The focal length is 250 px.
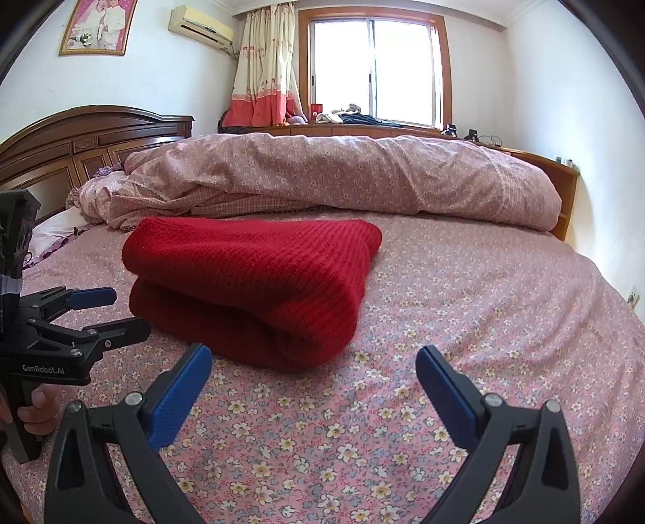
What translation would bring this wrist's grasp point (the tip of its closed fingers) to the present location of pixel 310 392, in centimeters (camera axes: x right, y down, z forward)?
(-0.1, 4.5, 3.0)

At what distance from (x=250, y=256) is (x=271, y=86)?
8.391ft

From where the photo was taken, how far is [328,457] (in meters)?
0.117

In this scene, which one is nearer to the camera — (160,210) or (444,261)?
(444,261)

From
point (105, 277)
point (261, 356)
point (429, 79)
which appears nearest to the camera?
point (261, 356)

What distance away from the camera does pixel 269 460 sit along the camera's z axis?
11.5 centimetres

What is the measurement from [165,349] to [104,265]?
0.325 m

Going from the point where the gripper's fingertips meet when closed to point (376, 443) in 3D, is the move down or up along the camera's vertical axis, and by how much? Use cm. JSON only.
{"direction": "down", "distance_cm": 6.6}

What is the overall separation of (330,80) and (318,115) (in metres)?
0.610

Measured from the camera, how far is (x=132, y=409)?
55 mm

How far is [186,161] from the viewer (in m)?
0.518

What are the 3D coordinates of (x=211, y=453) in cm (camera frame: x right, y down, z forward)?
(-6.3, 11.2, 11.7)

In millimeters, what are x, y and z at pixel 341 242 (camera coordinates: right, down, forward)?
(25, -28, 203)

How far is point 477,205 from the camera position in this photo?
451 millimetres

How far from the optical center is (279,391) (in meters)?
0.162

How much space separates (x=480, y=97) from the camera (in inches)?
61.62

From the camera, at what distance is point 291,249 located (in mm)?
163

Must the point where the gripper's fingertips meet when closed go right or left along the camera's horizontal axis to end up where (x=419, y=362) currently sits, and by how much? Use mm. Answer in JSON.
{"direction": "right", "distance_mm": 49}

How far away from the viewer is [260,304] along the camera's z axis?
0.513 feet

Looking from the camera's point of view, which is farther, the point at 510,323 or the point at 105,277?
the point at 105,277

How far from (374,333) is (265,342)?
0.317ft

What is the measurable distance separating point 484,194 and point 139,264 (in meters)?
0.634

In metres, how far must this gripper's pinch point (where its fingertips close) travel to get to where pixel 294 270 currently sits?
0.045

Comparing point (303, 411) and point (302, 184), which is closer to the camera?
point (303, 411)

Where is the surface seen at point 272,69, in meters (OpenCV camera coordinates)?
(-0.387, -2.074, 1.809)

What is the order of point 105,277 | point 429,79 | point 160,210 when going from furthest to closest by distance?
point 429,79 → point 160,210 → point 105,277

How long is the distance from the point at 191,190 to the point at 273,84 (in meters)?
2.183
